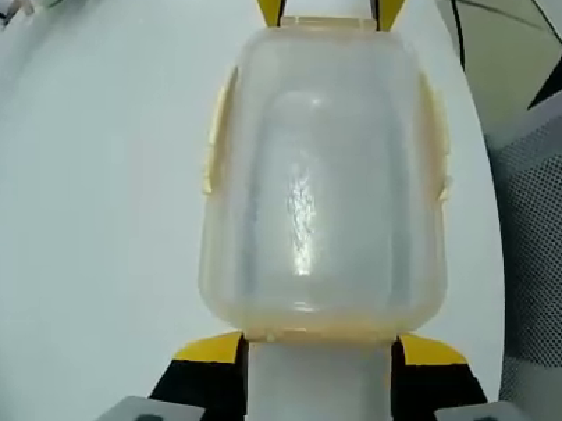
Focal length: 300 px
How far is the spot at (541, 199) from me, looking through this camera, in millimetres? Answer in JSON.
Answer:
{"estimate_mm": 165}
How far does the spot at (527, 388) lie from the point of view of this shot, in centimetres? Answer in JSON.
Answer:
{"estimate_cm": 14.7}
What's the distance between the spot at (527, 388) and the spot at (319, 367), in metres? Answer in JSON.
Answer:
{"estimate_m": 0.188}
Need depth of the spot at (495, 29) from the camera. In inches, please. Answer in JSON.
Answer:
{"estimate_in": 46.5}
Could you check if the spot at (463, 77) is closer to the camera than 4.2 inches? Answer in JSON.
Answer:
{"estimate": false}
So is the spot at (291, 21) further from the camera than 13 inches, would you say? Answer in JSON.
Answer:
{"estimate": false}
